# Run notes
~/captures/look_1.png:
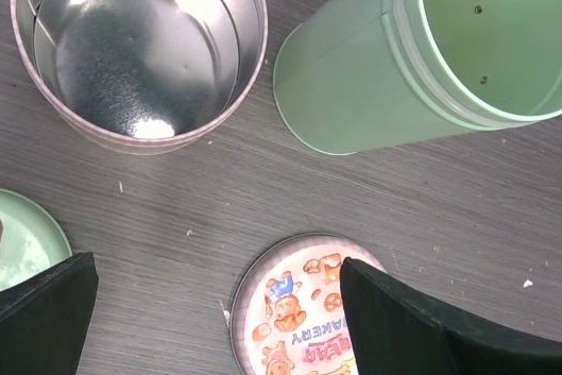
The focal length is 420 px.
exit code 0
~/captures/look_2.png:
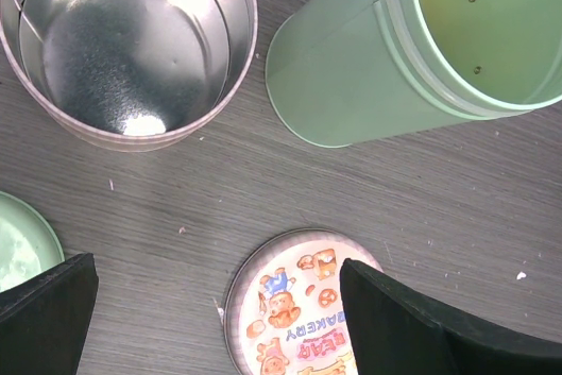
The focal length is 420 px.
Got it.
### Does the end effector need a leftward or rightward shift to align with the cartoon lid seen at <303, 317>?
right

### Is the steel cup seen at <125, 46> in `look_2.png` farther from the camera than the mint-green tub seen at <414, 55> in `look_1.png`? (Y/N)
Y

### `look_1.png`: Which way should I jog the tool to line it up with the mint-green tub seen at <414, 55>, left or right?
right

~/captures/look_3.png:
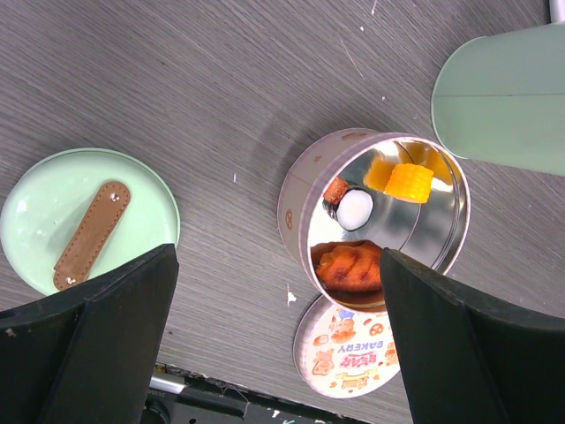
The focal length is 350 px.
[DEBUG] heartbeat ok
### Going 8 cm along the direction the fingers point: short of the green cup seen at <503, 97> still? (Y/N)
Y

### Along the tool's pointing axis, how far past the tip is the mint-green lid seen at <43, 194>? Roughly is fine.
approximately 6 cm

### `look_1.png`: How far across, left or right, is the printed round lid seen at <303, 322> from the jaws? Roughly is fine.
right 6 cm

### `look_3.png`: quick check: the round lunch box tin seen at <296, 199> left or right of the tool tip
right

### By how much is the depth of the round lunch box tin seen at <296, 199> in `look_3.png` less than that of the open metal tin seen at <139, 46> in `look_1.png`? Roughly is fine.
4 cm

